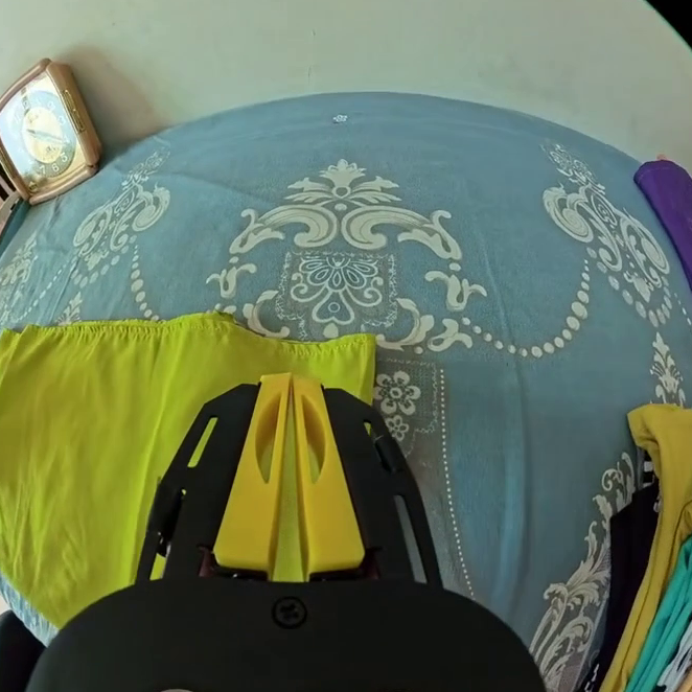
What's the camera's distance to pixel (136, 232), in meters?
The distance from the camera to pixel (136, 232) is 0.313 meters.
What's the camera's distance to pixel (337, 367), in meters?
The distance from the camera to pixel (337, 367) is 0.210 meters.
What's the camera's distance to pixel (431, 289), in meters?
The distance from the camera to pixel (431, 289) is 0.242 meters.
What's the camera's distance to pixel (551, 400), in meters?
The distance from the camera to pixel (551, 400) is 0.194 meters.
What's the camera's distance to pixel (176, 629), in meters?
The distance from the camera to pixel (176, 629) is 0.029 meters.
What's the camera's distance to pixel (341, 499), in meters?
The distance from the camera to pixel (341, 499) is 0.068 meters.
